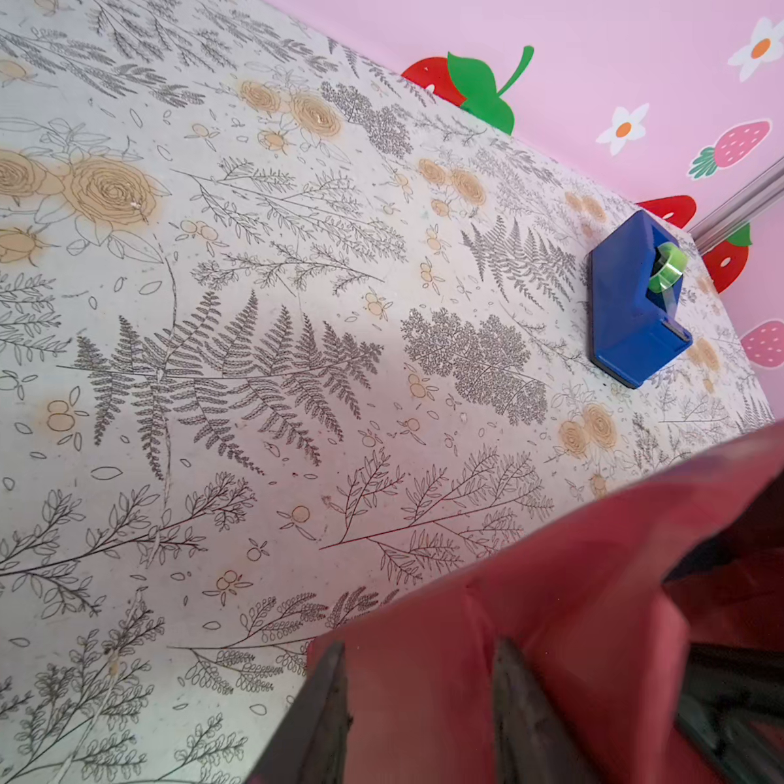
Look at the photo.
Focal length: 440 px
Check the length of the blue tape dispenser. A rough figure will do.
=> roughly 17 centimetres
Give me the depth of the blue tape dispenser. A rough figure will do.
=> roughly 41 centimetres
